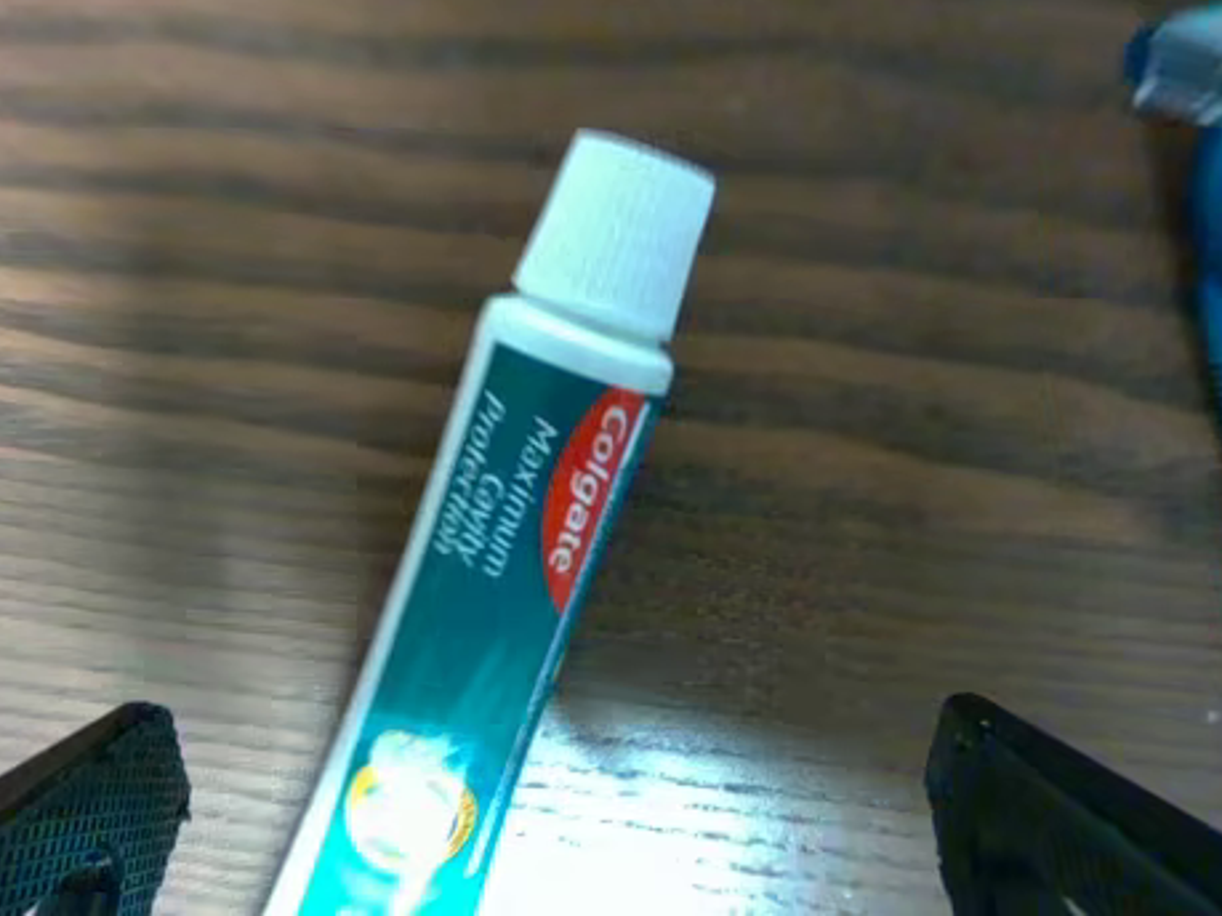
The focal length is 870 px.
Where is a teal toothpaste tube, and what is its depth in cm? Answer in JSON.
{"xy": [565, 374], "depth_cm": 8.8}
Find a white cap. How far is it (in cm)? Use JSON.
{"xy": [613, 246], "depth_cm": 8.8}
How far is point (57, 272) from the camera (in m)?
0.12
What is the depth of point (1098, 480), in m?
0.11
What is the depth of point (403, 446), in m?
0.12
